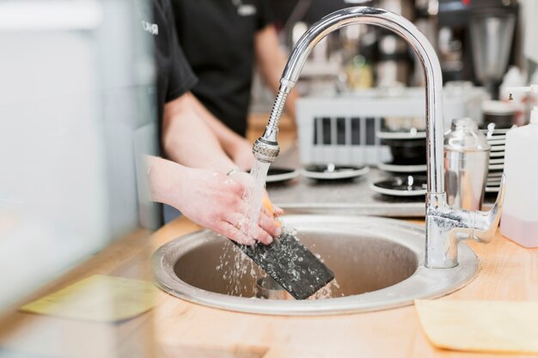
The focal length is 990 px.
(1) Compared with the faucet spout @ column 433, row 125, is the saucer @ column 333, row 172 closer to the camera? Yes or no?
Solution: no
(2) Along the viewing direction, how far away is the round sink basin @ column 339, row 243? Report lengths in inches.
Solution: 69.4 inches
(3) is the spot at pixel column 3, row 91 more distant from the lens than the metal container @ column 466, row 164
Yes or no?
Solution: no
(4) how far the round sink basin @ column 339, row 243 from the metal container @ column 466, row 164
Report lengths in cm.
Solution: 26.6 centimeters
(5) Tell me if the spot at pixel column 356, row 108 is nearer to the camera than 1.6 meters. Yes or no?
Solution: no
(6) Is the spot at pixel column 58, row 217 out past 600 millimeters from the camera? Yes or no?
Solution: yes
